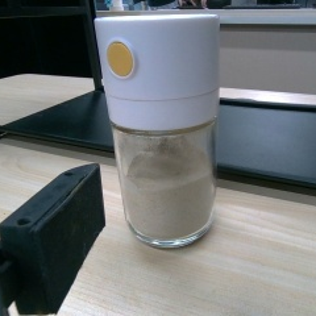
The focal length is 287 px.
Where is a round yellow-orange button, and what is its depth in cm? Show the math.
Location: (119, 60)
Endpoints: (120, 42), (120, 75)
Size in pixels = 75 − 42 = 33 px
Physical size ≈ 1.3 cm
Distance = focal length × physical size / size in pixels = 287 × 1.3 / 33 = 11.3 cm
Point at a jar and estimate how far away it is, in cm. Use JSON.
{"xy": [162, 132], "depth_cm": 13.3}
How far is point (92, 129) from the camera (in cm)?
32.2
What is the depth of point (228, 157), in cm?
26.4
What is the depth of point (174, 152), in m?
0.14
